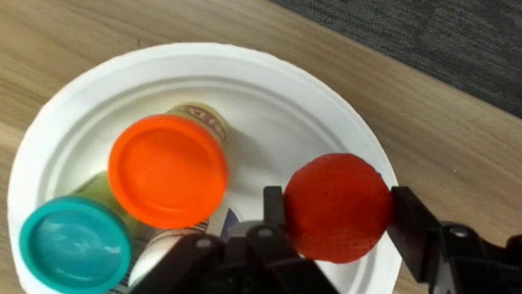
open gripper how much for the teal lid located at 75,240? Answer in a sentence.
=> The real-world width of the teal lid located at 75,240 is close to 4.9cm.
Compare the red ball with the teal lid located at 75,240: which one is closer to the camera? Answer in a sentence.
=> Of the red ball and the teal lid located at 75,240, the shallower in depth is the red ball.
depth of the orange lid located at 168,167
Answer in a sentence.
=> The photo places the orange lid located at 168,167 at a depth of 16.8cm.
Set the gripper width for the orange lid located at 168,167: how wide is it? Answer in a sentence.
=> For the orange lid located at 168,167, the width is 5.0cm.
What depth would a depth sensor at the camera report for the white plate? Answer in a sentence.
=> The distance from the camera to the white plate is 20.7cm.
